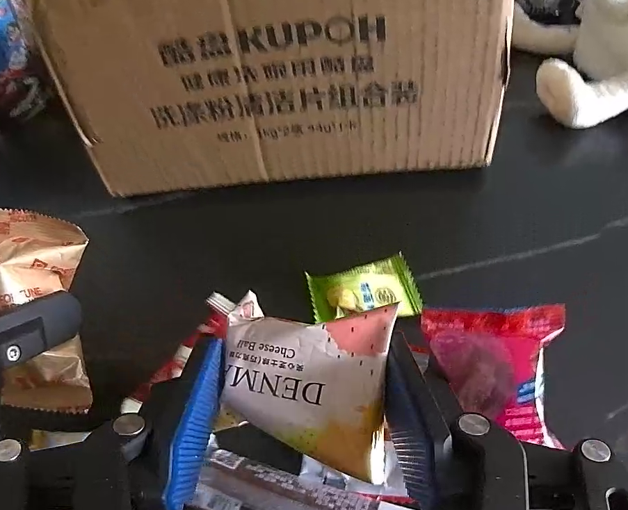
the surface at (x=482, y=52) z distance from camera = 167 millimetres
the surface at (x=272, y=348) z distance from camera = 114 millimetres
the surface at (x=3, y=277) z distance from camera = 124 millimetres
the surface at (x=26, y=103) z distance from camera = 341 millimetres
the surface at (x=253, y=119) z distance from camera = 200 millimetres
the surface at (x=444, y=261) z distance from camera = 199 millimetres
